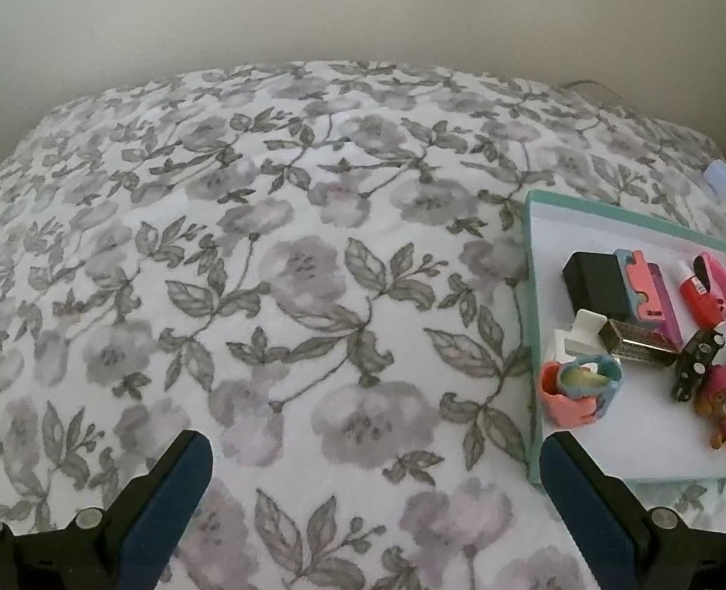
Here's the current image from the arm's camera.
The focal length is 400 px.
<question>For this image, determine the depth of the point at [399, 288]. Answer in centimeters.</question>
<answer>28.9 cm.</answer>
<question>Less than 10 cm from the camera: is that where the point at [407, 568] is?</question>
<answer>No.</answer>
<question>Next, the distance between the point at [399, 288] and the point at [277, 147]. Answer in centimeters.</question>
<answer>21.8 cm.</answer>
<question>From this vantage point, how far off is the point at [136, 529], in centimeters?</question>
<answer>6.2 cm.</answer>
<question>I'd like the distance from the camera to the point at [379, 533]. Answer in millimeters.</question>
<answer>198 mm.</answer>
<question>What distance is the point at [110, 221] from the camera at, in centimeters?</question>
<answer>35.1 cm.</answer>
